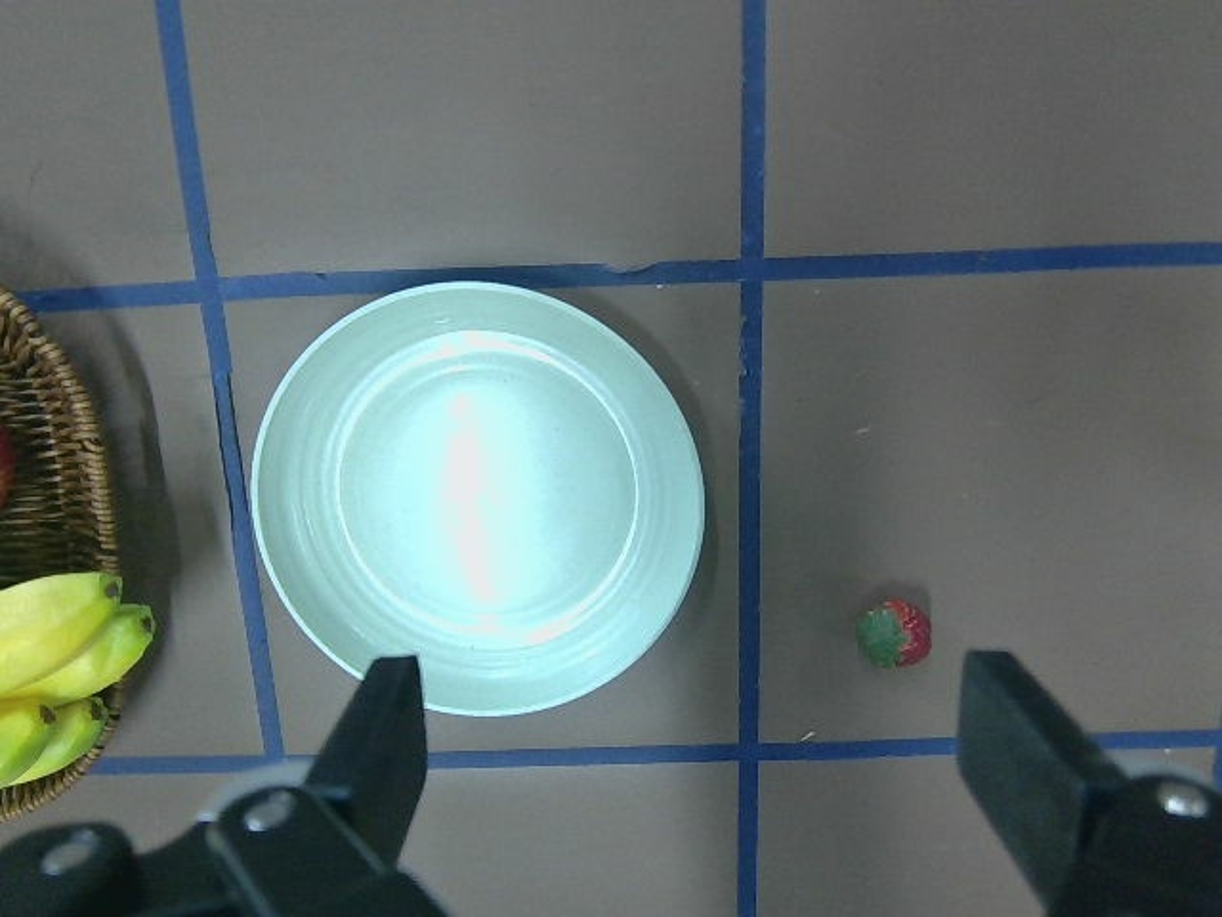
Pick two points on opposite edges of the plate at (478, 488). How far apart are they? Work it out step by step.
True span ≈ 19.9 cm
Edge pixels: (269, 404), (687, 589)
Span in pixels = √((687 − 269)² + (589 − 404)²) = 457 px
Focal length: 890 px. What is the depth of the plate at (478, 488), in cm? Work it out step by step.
Distance from the camera = focal length × true span ÷ span in pixels = 890 × 19.9 ÷ 457 = 38.8 cm
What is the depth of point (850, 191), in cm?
38.1
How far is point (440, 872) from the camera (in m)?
0.47
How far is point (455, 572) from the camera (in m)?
0.42
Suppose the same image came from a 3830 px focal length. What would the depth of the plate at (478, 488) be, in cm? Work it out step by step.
Distance from the camera = focal length × true span ÷ span in pixels = 3830 × 19.9 ÷ 457 = 166.8 cm
